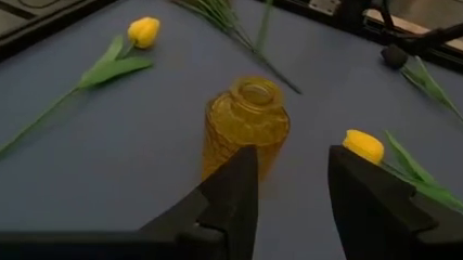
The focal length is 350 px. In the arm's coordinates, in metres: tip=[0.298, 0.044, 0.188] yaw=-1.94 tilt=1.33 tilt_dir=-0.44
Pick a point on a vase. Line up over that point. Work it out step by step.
Vase: pixel (246, 117)
Spot straight below the gripper: below the image
Error right in the image ~ 0.000 m
Error up in the image ~ 0.150 m
Image right, in the arm's axes = (cos(yaw), sin(yaw)) = (cos(-1.94), sin(-1.94)) = (-0.361, -0.933)
Image up, in the arm's axes = (-sin(yaw), cos(yaw)) = (0.933, -0.361)
Move = error right * image right + error up * image up = 0.000 * (-0.361, -0.933) + 0.150 * (0.933, -0.361) = (0.140, -0.054) m
New position = tip + move = (0.298, 0.044) + (0.140, -0.054) = (0.438, -0.010) m
Distance to move = sqrt(0.140**2 + (-0.054)**2) = 0.150 m
Lined up before the move (within 0.02 m)? 0.150 >= 0.02, so no
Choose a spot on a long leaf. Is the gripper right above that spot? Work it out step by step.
Long leaf: pixel (114, 68)
Spot straight below the gripper: below the image
Error right in the image ~ -0.149 m
Error up in the image ~ 0.282 m
Image right, in the arm's axes = (cos(yaw), sin(yaw)) = (cos(-1.94), sin(-1.94)) = (-0.361, -0.933)
Image up, in the arm's axes = (-sin(yaw), cos(yaw)) = (0.933, -0.361)
Move = error right * image right + error up * image up = -0.149 * (-0.361, -0.933) + 0.282 * (0.933, -0.361) = (0.317, 0.037) m
New position = tip + move = (0.298, 0.044) + (0.317, 0.037) = (0.615, 0.081) m
Distance to move = sqrt(0.317**2 + 0.037**2) = 0.319 m
Lined up (within 0.02 m)? 0.319 >= 0.02, so no
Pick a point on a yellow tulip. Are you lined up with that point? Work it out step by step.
Yellow tulip: pixel (143, 29)
Spot straight below the gripper: below the image
Error right in the image ~ -0.138 m
Error up in the image ~ 0.356 m
Image right, in the arm's axes = (cos(yaw), sin(yaw)) = (cos(-1.94), sin(-1.94)) = (-0.361, -0.933)
Image up, in the arm's axes = (-sin(yaw), cos(yaw)) = (0.933, -0.361)
Move = error right * image right + error up * image up = -0.138 * (-0.361, -0.933) + 0.356 * (0.933, -0.361) = (0.382, 0.000) m
New position = tip + move = (0.298, 0.044) + (0.382, 0.000) = (0.680, 0.044) m
Distance to move = sqrt(0.382**2 + 0.000**2) = 0.382 m
Lined up (within 0.02 m)? 0.382 >= 0.02, so no
